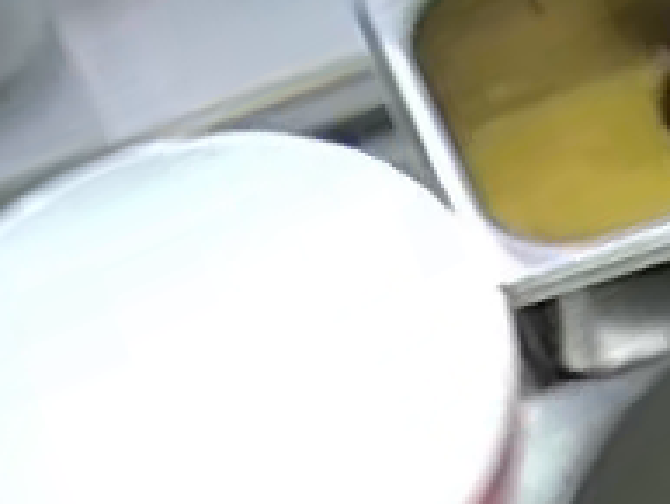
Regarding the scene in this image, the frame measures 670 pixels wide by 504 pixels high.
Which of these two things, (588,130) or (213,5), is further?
(213,5)

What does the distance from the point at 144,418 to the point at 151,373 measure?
1.5cm

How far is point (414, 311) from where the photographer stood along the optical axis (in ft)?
2.082

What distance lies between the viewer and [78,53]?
2.855 feet

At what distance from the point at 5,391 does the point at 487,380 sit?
15.4 cm

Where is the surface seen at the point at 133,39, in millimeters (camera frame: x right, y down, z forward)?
(-88, -93, 873)

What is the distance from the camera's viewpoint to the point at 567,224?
0.760m

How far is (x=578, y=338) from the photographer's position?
71.0 centimetres

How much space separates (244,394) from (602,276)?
14.1 cm

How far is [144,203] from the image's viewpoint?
66.7cm

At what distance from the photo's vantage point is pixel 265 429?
628 mm

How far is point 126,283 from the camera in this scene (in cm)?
65.6

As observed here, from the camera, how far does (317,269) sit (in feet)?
2.126

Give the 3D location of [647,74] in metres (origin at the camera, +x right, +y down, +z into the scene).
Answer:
(0.124, -0.071, 0.768)

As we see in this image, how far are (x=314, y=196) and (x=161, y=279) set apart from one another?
5.7 centimetres

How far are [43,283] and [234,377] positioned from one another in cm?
7.3

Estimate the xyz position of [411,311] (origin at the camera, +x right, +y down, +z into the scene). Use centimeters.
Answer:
(2.5, 1.9, 63.5)

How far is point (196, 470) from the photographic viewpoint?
0.627 meters
